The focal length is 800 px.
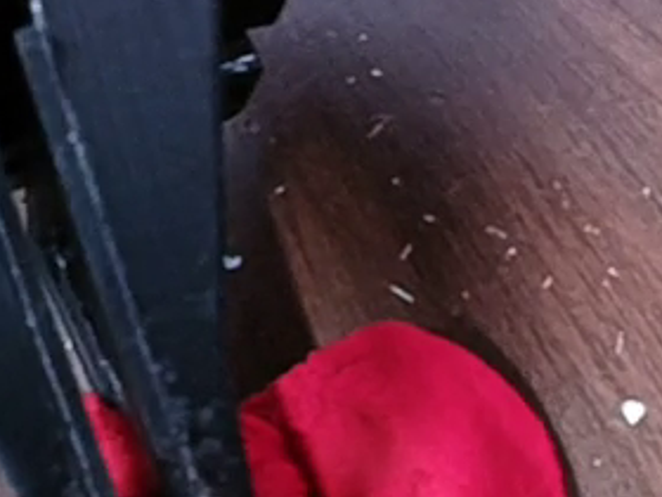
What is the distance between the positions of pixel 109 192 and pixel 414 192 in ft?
0.21

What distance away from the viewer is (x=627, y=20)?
12.0 cm

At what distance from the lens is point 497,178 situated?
120 mm

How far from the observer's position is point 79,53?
0.233ft

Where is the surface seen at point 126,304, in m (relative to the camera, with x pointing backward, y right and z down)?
(-0.074, -0.019, 0.005)

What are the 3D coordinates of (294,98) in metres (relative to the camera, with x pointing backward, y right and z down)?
(-0.147, -0.006, -0.028)

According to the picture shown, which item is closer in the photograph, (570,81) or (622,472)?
(622,472)

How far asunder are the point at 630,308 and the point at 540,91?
0.126ft

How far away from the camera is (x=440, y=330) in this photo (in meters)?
0.12

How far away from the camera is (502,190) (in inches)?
4.68

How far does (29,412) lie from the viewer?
70 millimetres

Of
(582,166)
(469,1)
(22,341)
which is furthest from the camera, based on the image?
(469,1)

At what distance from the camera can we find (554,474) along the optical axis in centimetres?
9.6

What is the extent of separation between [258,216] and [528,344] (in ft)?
0.18

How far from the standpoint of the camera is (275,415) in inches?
4.13

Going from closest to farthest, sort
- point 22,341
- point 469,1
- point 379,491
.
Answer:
1. point 22,341
2. point 379,491
3. point 469,1

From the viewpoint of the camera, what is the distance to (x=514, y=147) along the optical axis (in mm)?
121

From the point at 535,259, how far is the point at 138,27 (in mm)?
65

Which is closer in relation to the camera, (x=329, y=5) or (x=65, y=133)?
(x=65, y=133)

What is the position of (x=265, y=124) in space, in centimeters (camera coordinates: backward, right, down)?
(-14.7, -1.2, -2.3)

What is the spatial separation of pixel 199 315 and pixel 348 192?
2.32 inches

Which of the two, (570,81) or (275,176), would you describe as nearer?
(570,81)

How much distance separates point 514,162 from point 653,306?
3.1 cm
